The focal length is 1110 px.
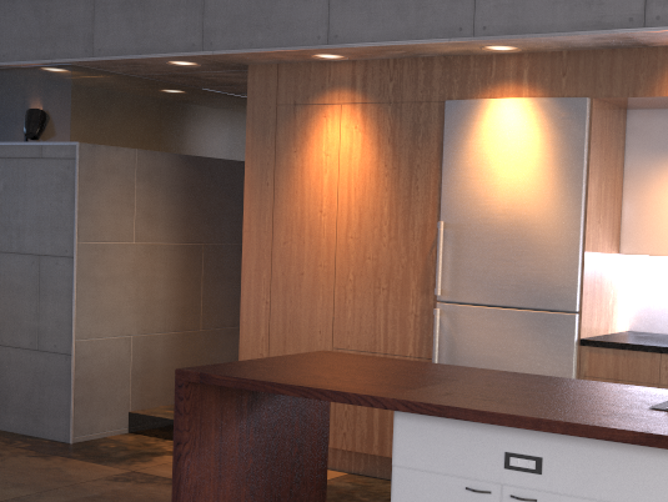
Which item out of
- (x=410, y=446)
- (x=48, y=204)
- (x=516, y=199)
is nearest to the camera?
(x=410, y=446)

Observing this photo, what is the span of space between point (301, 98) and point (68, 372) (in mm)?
2600

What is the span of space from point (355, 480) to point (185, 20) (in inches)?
126

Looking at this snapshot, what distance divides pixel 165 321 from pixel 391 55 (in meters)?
3.06

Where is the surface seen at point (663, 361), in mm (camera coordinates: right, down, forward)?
(1845, 617, 6034)

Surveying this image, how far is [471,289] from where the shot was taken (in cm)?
668

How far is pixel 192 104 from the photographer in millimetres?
9253

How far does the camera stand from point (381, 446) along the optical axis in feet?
23.4

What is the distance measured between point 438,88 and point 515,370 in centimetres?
182

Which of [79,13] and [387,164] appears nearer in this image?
[387,164]

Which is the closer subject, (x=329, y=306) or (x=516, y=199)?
(x=516, y=199)

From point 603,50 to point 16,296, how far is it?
15.3ft

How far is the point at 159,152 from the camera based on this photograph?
869cm

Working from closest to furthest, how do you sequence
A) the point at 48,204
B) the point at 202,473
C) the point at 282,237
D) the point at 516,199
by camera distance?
the point at 202,473, the point at 516,199, the point at 282,237, the point at 48,204

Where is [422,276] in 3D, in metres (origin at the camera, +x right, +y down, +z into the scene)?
(0.56, 0.16, 6.96)

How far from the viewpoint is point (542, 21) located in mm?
5953

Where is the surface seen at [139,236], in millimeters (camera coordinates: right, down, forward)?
(-1457, -103, 8556)

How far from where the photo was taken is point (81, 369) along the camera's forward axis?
815 centimetres

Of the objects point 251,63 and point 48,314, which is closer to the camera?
point 251,63

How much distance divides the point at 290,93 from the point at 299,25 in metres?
0.73

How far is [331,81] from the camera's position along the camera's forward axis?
7.37 meters

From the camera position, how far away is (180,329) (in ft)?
29.4

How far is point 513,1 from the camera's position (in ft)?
19.9
